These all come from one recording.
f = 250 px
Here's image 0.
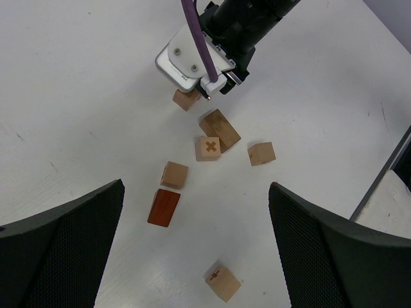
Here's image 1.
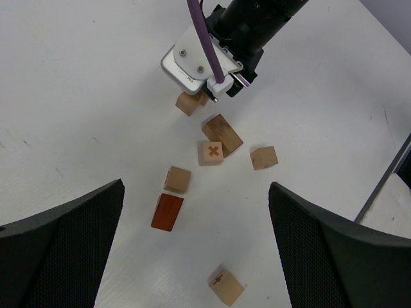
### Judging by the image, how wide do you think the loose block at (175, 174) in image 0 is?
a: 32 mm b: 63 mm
a

